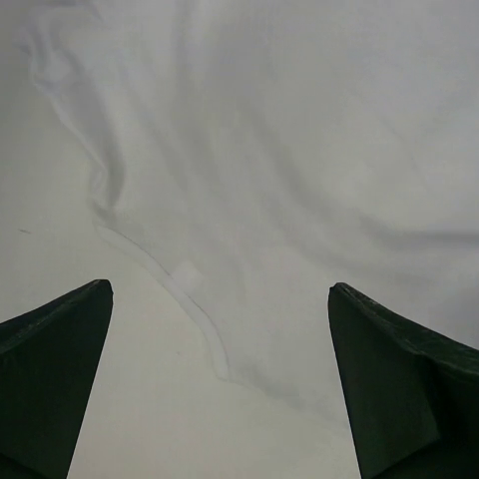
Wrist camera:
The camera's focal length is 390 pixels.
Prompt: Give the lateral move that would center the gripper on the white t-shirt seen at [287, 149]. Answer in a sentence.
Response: The left/right gap between the gripper fingers and the white t-shirt seen at [287, 149] measures 0.052 m right.

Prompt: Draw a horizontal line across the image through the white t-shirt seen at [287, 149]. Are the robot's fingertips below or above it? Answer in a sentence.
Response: The robot's fingertips appear below the white t-shirt seen at [287, 149] in the image.

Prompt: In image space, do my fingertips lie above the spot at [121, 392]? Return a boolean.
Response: True.

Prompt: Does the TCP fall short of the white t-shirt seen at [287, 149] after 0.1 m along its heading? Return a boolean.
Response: true

